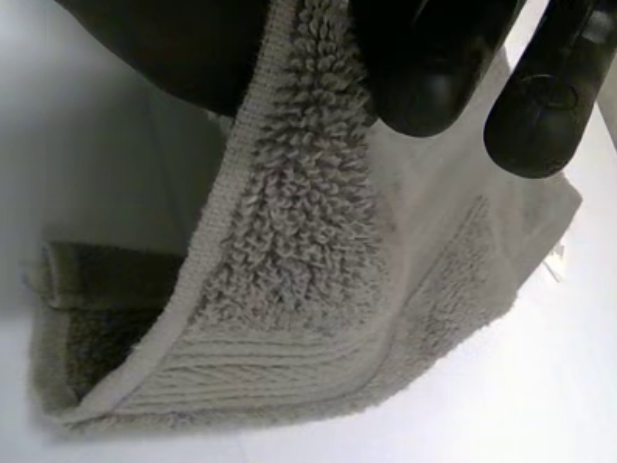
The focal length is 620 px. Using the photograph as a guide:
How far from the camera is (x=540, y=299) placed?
36.3 centimetres

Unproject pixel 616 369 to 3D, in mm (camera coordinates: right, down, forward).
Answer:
(211, 94, 416)

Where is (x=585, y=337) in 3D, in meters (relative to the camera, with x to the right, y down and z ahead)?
(0.180, 0.069, 0.395)

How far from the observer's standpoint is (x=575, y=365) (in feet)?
1.211

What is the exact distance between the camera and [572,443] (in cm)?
33.7

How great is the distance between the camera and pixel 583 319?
0.402 m

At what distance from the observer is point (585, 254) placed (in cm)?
44.4

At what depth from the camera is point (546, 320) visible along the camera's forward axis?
0.360m

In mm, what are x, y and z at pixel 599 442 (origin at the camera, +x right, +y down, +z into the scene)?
(171, 124, 362)

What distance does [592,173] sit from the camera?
526 millimetres

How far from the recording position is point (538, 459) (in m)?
0.306

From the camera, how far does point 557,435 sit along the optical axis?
326 millimetres
